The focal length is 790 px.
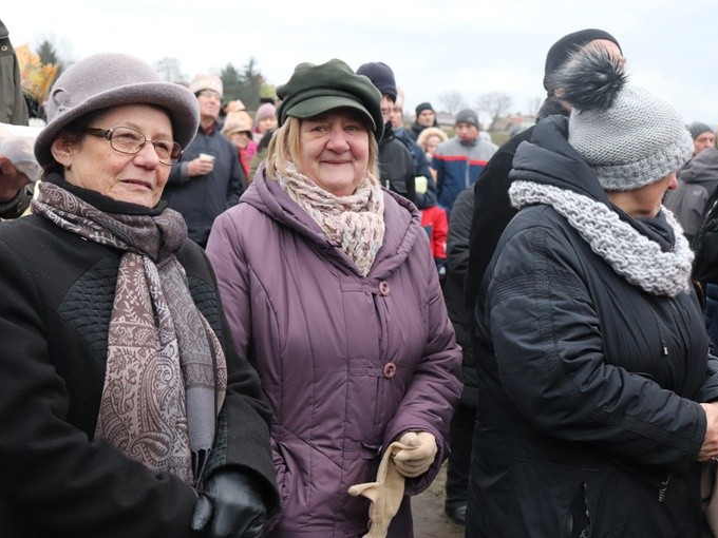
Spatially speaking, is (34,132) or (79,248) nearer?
(79,248)

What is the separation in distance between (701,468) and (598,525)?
50 cm

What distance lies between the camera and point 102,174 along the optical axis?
74.1 inches

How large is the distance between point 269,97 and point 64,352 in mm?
9379

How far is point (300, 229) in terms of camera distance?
8.17 ft

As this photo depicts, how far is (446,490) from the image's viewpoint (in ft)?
15.1

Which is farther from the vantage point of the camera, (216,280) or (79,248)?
(216,280)

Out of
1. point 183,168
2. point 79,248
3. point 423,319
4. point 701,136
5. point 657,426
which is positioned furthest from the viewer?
point 701,136

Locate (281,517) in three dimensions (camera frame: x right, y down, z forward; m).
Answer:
(-0.23, 0.73, 2.32)

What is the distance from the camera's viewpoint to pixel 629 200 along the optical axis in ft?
8.20

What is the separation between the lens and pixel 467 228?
14.3 ft

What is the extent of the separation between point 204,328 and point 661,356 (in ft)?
4.30

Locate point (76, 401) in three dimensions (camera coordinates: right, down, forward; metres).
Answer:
(-0.62, 0.29, 1.72)

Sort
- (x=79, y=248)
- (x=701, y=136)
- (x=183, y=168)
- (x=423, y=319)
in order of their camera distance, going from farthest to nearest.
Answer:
(x=701, y=136)
(x=183, y=168)
(x=423, y=319)
(x=79, y=248)

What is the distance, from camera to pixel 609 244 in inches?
90.7

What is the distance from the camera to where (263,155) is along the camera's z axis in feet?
19.7

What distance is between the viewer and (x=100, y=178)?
188 cm

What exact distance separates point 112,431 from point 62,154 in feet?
2.26

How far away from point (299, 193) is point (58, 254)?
0.99m

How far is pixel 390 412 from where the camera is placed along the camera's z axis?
2.50 meters

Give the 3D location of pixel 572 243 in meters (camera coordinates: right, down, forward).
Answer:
(0.63, -0.08, 2.34)

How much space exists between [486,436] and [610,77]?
1217 mm

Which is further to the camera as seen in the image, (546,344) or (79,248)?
(546,344)
